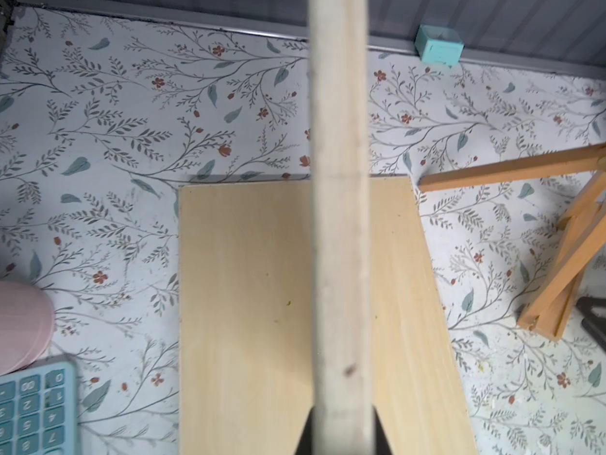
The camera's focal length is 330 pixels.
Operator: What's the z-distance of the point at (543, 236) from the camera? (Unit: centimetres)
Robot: 43.8
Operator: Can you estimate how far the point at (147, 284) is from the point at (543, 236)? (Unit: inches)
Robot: 21.0
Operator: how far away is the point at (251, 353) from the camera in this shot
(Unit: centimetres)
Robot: 35.0
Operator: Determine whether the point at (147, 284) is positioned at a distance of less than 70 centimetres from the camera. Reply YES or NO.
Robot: YES
